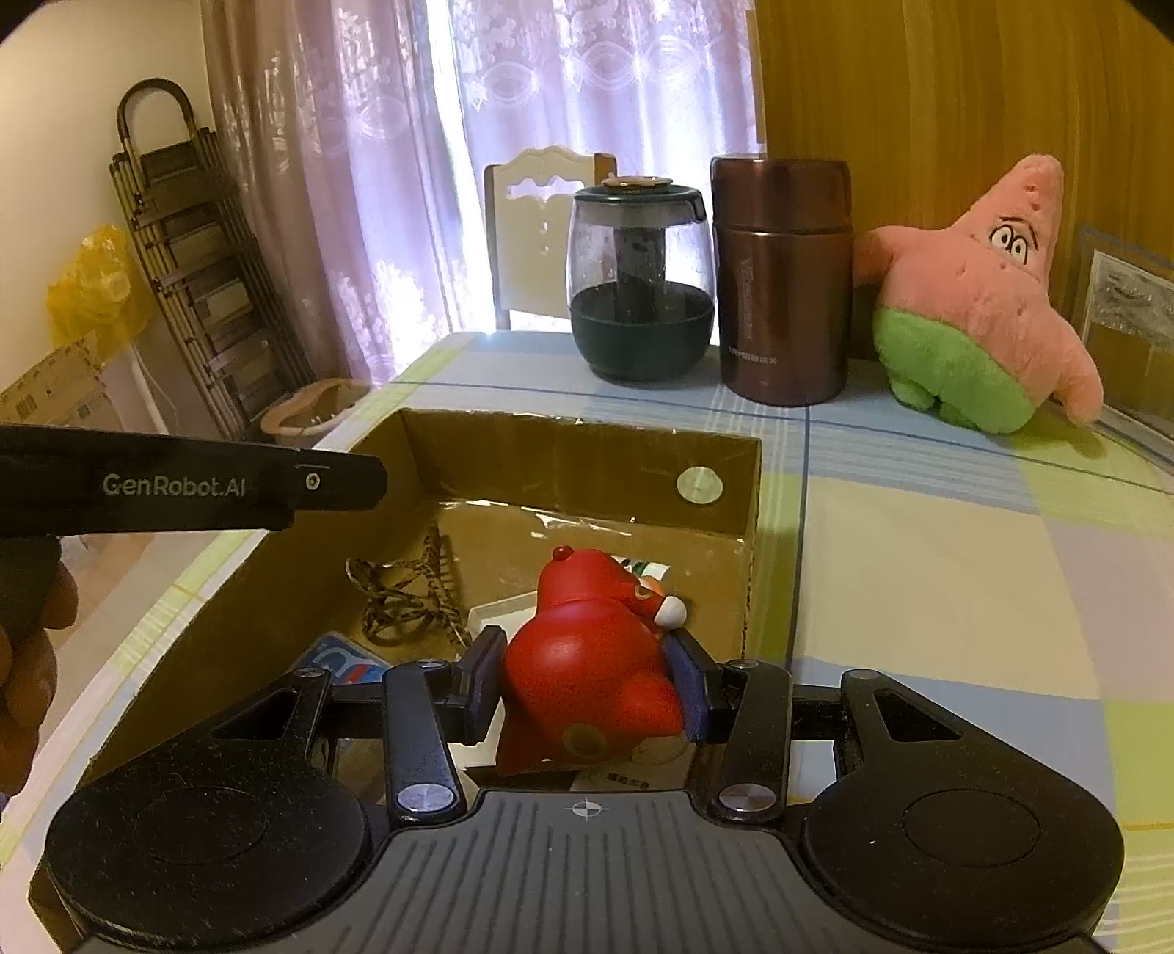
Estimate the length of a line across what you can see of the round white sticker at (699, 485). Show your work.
Real size: about 2.6 cm
Edges: (676, 485), (723, 485)
Size in the image = 723 - 676 = 47 px
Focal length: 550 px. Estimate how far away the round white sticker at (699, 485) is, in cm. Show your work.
Distance from the camera = focal length * real size / size in the image = 550 * 2.6 / 47 = 30.4 cm
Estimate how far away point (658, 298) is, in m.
0.419
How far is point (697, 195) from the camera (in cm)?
37.3
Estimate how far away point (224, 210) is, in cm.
152.7
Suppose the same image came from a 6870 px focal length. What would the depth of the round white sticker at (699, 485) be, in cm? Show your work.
Distance from the camera = focal length * real size / size in the image = 6870 * 2.6 / 47 = 380.0 cm
